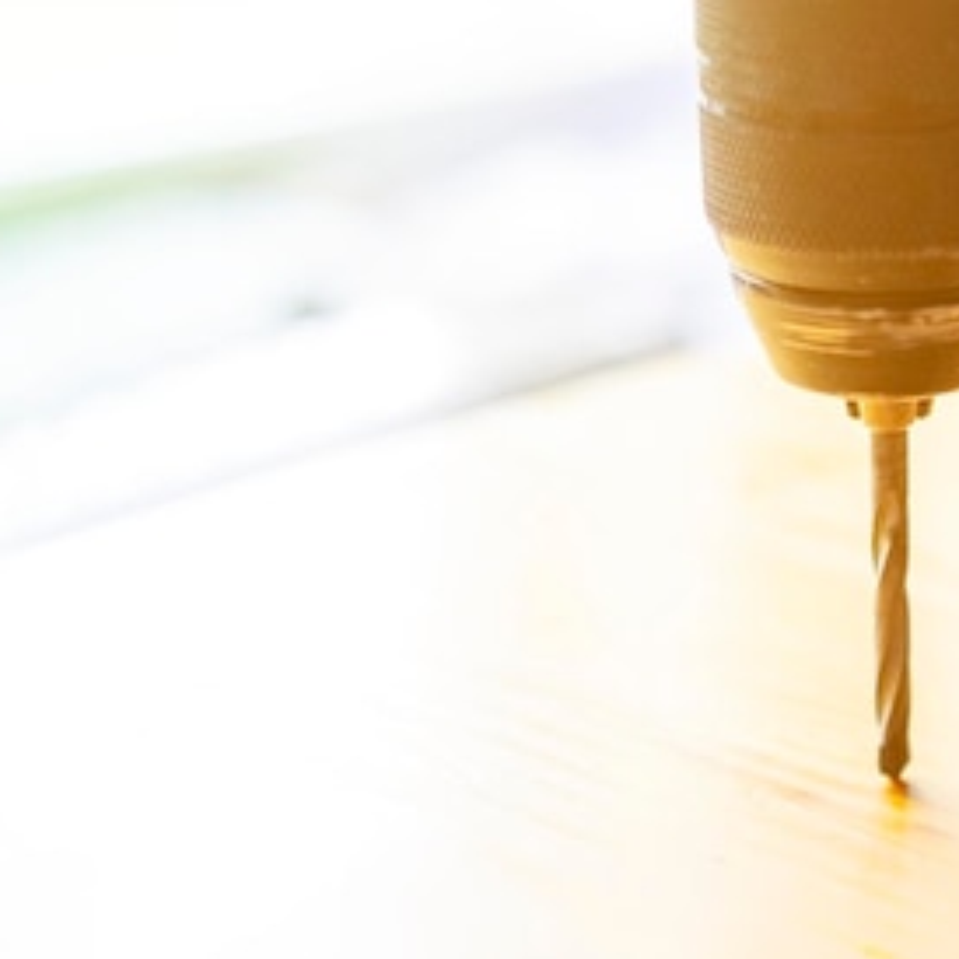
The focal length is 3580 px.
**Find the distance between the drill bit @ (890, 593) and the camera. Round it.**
The depth is 0.40 m.

